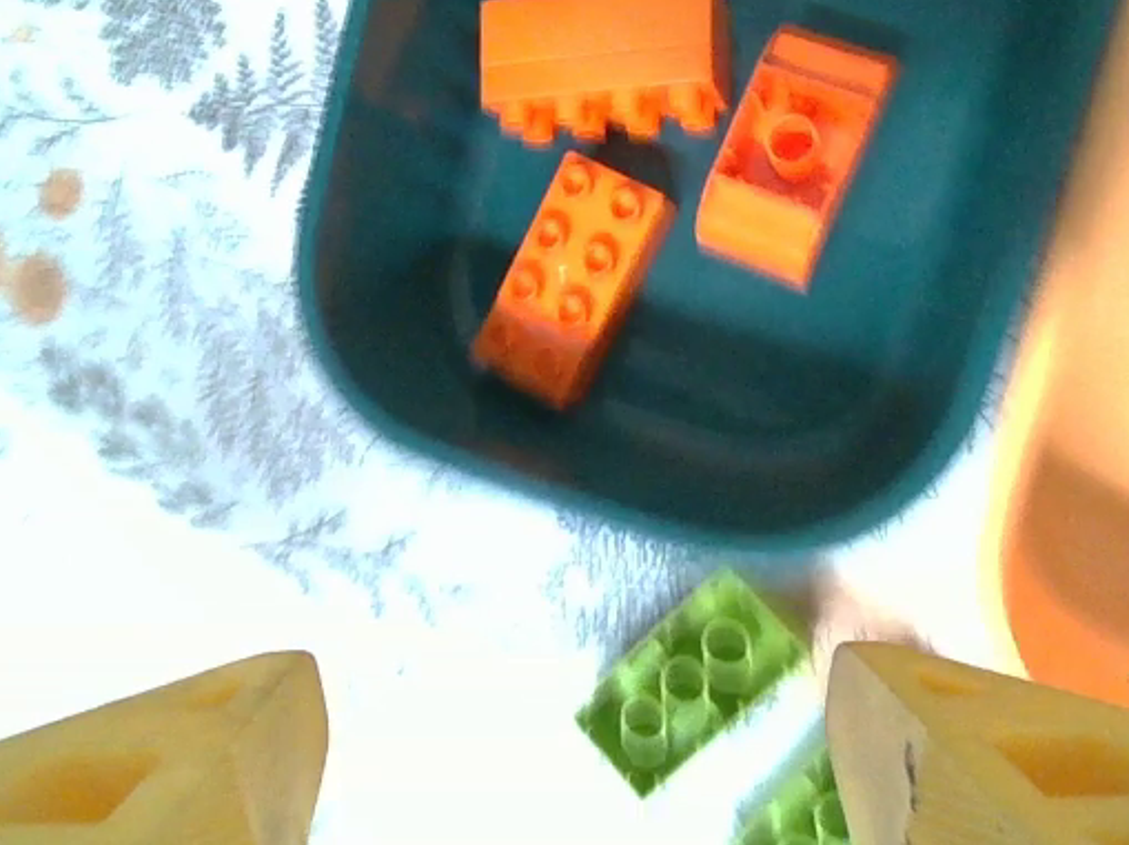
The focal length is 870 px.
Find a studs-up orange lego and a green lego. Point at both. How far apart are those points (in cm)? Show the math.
Studs-up orange lego: pixel (599, 225), depth ≈ 23.9 cm
Green lego: pixel (719, 650), depth ≈ 22.9 cm
Offset in the image plane ≈ 11.9 cm
Depth offset = 23.9 − 22.9 = 1.0 cm
Distance = √(offset in the image plane² + depth offset²) = √(11.9² + 1.0²) = 11.9 cm
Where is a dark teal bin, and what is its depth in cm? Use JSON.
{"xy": [759, 413], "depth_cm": 24.2}
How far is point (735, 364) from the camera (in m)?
0.244
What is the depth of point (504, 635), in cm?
27.1
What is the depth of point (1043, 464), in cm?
21.8
